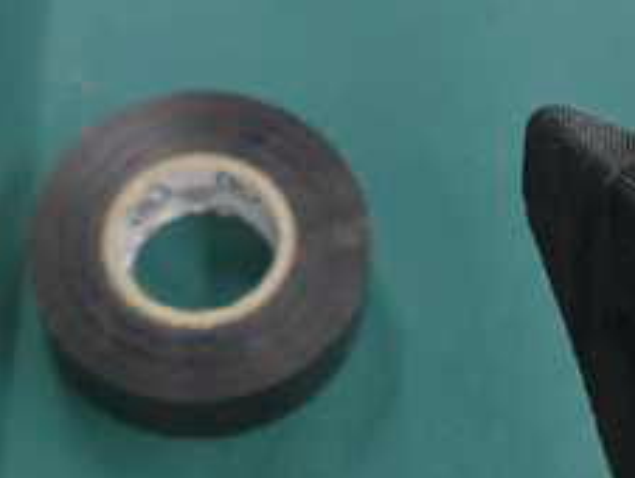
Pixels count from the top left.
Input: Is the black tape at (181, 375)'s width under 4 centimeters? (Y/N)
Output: N
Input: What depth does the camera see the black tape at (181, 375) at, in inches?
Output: 13.0
